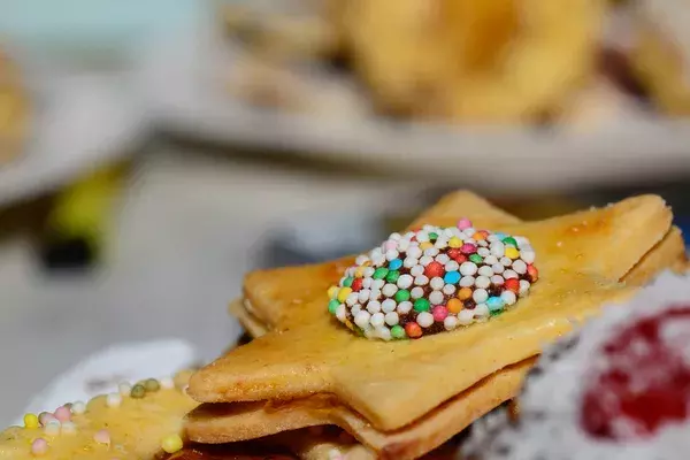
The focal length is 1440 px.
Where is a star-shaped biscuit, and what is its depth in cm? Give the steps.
Pixel: (443, 355)
Edge pixels: (205, 400), (667, 228)
Apparent size = √((667 − 205)² + (400 − 228)²) = 493 px
Real size ≈ 6.0 cm
Distance = focal length × real size / apparent size = 1440 × 6.0 / 493 = 17.5 cm
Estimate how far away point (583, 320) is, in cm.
17.0
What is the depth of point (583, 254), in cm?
18.8
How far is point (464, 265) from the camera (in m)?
0.18
